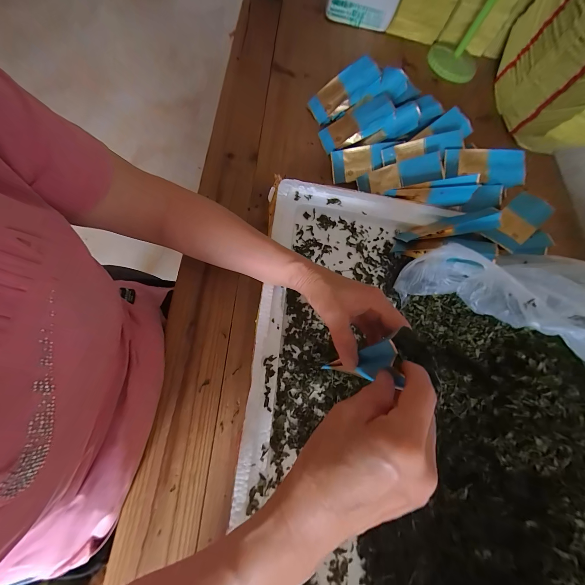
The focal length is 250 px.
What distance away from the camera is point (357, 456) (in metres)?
0.145

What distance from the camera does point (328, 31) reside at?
59.2 cm

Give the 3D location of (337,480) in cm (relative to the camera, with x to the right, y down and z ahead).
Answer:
(2.5, 10.7, 14.4)

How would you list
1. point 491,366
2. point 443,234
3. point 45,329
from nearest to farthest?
1. point 45,329
2. point 491,366
3. point 443,234

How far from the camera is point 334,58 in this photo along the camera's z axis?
2.123ft

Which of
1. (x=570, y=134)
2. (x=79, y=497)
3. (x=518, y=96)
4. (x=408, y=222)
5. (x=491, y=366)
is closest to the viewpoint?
(x=79, y=497)

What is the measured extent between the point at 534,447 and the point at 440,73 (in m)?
0.777

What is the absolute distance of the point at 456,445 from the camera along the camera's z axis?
0.306m

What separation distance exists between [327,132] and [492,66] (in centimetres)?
56.4

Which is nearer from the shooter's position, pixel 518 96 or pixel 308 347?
pixel 308 347

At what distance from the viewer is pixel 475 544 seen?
26.4 cm

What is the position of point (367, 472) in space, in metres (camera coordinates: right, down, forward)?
(0.042, 0.100, 0.141)

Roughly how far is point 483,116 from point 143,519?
0.943m

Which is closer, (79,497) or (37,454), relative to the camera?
(37,454)

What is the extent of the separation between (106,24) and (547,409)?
2032mm

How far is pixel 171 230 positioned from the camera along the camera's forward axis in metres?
0.287

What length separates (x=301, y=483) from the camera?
5.83 inches

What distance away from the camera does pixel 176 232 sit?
29.0 centimetres

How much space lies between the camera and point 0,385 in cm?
14.9

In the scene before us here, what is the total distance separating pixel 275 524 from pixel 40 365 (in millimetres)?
178

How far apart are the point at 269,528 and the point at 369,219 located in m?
0.378

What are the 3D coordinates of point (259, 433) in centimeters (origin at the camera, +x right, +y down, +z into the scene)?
(-3.6, 15.2, 27.3)

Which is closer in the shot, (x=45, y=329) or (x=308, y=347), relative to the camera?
(x=45, y=329)
